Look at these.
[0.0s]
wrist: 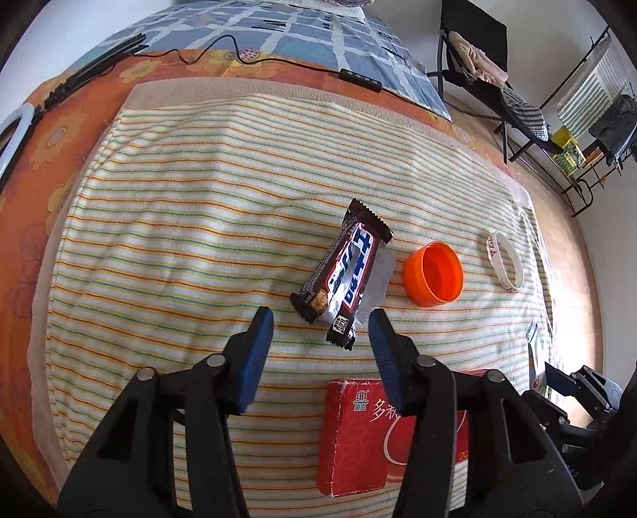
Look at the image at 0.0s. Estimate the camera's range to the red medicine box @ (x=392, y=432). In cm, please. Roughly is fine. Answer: 11 centimetres
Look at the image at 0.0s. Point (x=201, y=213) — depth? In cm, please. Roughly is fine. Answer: 14 centimetres
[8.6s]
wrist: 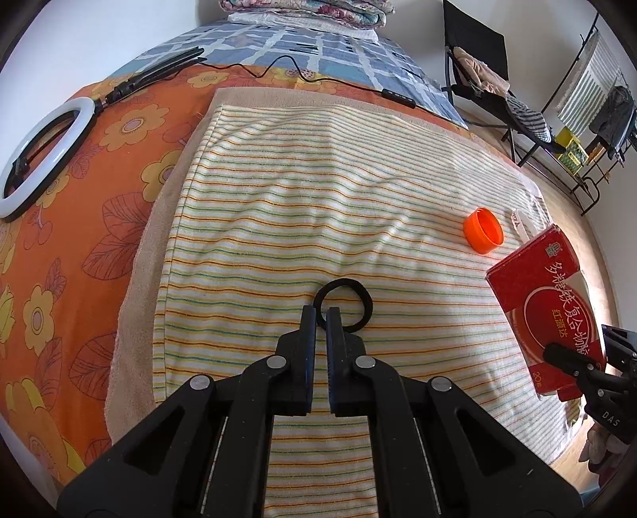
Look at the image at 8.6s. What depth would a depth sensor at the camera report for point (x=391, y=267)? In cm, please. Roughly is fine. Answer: 18 centimetres
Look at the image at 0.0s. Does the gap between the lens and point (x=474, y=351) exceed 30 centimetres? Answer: no
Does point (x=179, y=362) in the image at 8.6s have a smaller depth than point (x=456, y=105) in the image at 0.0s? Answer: yes
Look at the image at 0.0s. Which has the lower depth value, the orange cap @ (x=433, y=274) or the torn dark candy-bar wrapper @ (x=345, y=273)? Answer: the torn dark candy-bar wrapper
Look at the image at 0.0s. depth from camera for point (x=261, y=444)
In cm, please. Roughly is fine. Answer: 10 centimetres
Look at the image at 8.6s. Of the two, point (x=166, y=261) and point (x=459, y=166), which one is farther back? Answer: point (x=459, y=166)
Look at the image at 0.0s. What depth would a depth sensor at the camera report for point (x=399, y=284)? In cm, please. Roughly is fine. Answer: 17 centimetres
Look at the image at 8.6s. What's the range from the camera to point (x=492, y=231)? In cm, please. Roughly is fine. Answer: 22 centimetres
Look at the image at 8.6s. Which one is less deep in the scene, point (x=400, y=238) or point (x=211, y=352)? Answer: point (x=211, y=352)
